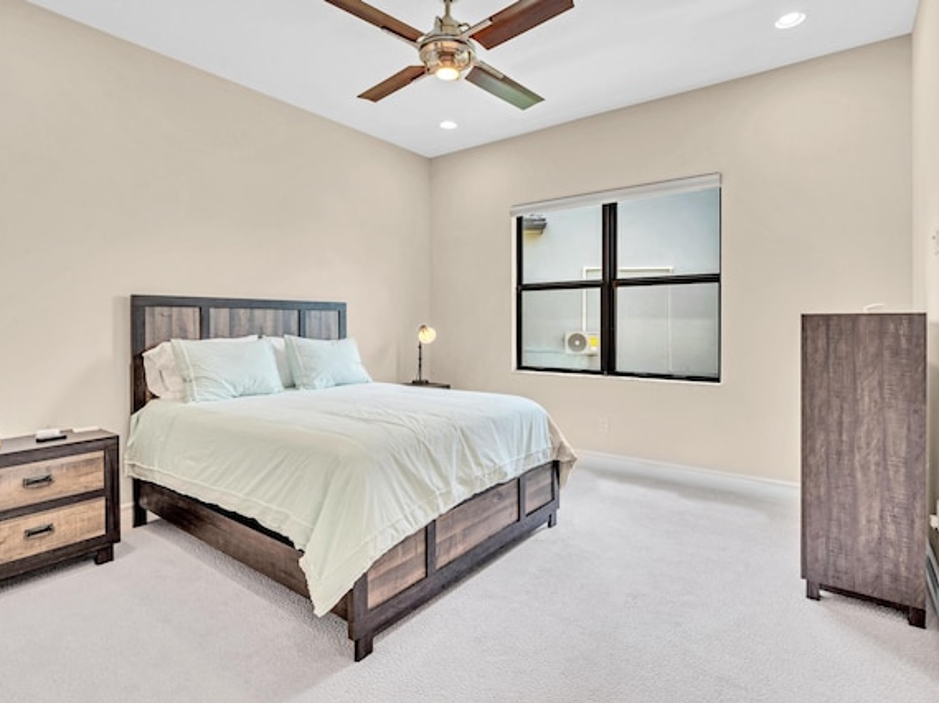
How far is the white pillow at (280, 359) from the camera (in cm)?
368.0
